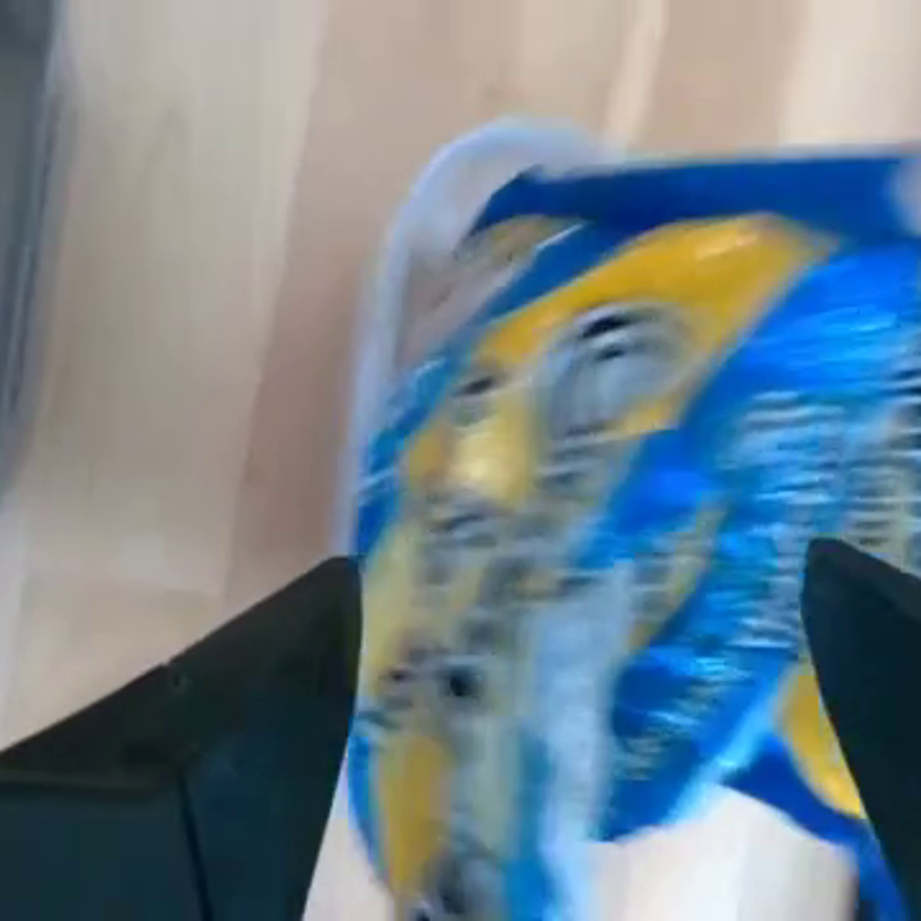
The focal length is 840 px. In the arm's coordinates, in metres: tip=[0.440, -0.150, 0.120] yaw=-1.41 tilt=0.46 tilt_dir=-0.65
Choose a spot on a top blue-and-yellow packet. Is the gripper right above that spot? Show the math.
Top blue-and-yellow packet: pixel (518, 589)
Spot straight below the gripper: (520, 581)
Gap right in the picture: about 0.001 m
Gap up in the picture: about -0.002 m
Picture right, in the arm's axes = (cos(yaw), sin(yaw)) = (cos(-1.41), sin(-1.41)) = (0.160, -0.987)
Picture up, in the arm's axes = (-sin(yaw), cos(yaw)) = (0.987, 0.160)
Move = gap right * picture right + gap up * picture up = 0.001 * (0.160, -0.987) + (-0.002) * (0.987, 0.160) = (-0.002, -0.001) m
Target = tip + move = (0.440, -0.150) + (-0.002, -0.001) = (0.438, -0.151) m
Distance to move = sqrt((-0.002)^2 + (-0.001)^2) = 0.002 m
Lined up (within 0.02 m)? 0.002 < 0.02, so yes
